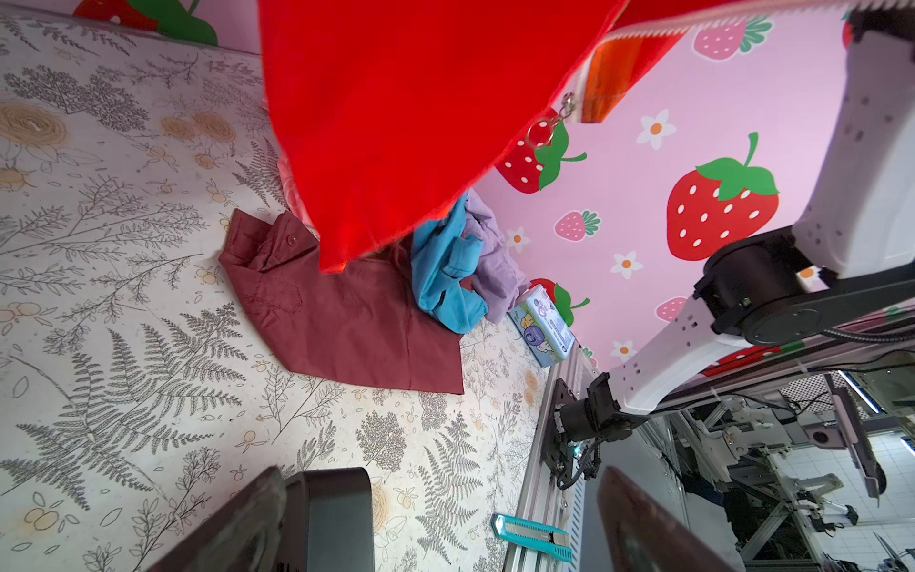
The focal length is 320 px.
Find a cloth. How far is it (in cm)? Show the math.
Pixel: (344, 326)
Opposite edges: (228, 275), (458, 336)
Apparent size = √((458 - 228)² + (336 - 275)²) = 238 px
Actual size ≈ 29.3 cm
Distance = focal length × actual size / apparent size = 320 × 29.3 / 238 = 39.4 cm
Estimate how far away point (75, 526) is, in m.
0.185
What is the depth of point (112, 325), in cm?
23.5
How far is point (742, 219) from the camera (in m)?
0.588
